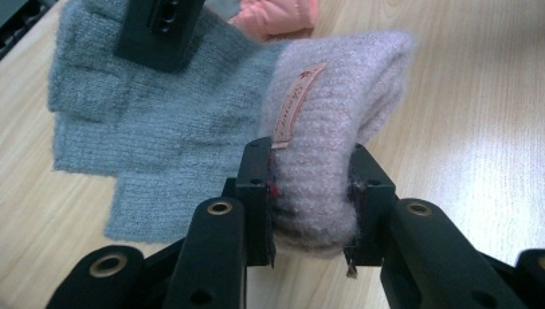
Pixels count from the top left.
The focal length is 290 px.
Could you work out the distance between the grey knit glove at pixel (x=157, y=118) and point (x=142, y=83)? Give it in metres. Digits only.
0.015
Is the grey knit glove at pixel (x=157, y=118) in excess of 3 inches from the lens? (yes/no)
yes
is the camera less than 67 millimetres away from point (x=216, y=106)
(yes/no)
no
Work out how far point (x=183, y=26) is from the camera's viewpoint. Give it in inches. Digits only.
3.7
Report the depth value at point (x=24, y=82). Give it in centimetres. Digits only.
35.6
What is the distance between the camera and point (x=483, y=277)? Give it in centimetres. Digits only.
4.9
